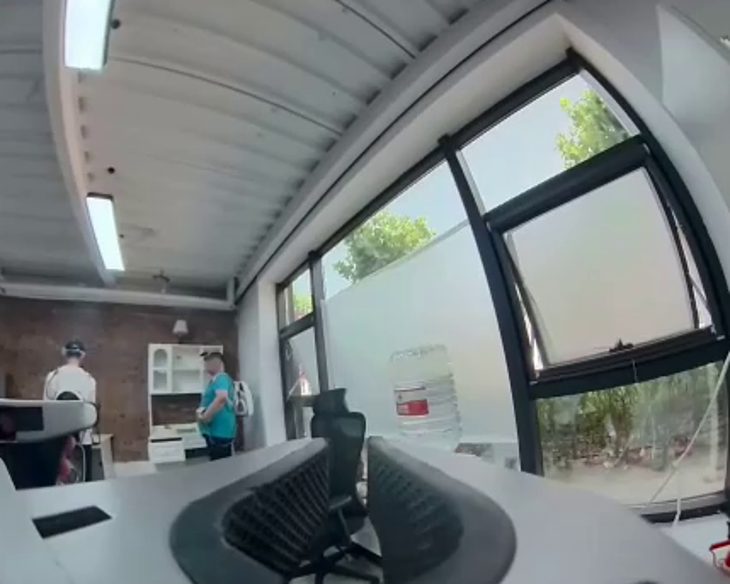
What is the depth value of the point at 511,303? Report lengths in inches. 49.1 in
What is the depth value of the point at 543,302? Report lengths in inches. 49.3 in
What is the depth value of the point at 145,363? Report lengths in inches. 118.3 in
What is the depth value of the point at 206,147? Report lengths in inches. 69.1 in
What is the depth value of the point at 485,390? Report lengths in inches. 55.2 in
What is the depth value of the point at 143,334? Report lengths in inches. 122.8 in
